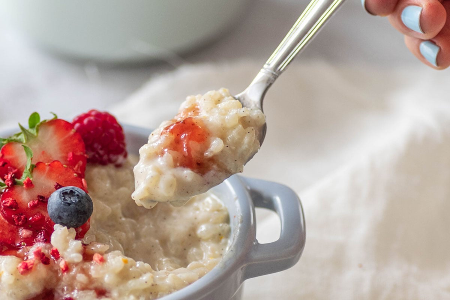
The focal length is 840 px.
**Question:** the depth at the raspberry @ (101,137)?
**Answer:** 11.9 inches.

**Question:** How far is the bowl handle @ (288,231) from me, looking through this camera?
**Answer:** 11.4 inches.

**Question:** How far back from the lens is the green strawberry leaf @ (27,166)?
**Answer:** 11.1 inches.

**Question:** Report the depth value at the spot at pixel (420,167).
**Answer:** 15.5 inches.

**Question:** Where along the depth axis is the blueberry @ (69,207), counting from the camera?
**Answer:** 10.4 inches.

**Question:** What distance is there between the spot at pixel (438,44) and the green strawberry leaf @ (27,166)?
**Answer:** 6.5 inches.

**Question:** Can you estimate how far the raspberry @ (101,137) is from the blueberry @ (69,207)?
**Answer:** 1.7 inches.

